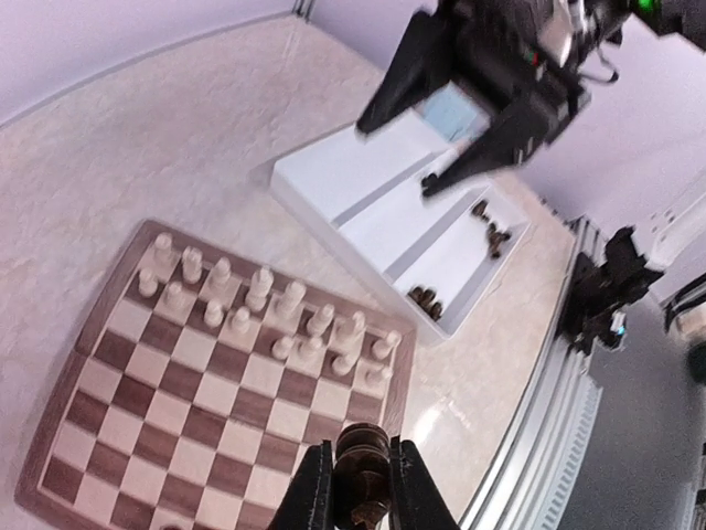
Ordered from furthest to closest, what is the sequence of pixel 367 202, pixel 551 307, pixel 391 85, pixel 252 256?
pixel 551 307, pixel 367 202, pixel 252 256, pixel 391 85

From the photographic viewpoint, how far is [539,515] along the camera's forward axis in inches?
13.49

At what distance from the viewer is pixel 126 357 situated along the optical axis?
0.271 m

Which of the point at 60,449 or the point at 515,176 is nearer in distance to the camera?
the point at 60,449

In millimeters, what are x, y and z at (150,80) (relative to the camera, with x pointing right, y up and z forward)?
(-290, 264, 460)

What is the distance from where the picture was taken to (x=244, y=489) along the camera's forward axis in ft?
0.839

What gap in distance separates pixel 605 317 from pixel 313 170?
18.37 inches

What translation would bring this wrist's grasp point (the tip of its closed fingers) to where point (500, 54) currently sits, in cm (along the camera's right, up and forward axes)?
(7.5, 16.1, 7.9)

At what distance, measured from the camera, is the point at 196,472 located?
0.820 ft

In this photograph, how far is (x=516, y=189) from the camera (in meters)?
0.627

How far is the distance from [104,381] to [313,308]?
0.196 m

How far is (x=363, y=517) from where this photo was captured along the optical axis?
7.0 centimetres

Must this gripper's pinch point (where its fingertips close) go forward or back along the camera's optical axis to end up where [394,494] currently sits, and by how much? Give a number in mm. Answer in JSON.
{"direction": "back", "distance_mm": 27}

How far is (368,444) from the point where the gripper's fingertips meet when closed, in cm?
1.0

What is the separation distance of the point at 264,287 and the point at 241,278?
0.052m

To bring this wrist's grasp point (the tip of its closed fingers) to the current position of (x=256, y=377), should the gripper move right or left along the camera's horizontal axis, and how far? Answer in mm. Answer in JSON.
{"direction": "left", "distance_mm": 81}

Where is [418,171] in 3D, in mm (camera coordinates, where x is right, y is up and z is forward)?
(91, 133, 539)

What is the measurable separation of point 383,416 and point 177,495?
18.5 centimetres

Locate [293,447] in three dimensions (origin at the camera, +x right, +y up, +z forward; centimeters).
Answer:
(-4.8, -14.5, 28.6)

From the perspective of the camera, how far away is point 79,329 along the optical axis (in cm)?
28.6

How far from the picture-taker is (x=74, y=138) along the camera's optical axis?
1.223 feet

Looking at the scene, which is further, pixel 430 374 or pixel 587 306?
pixel 587 306

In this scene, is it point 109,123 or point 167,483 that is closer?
point 167,483

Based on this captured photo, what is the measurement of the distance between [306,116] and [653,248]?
0.504m

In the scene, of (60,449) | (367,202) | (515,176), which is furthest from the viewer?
(515,176)

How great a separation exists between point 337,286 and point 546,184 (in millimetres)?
523

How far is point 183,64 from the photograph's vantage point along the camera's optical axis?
0.499 metres
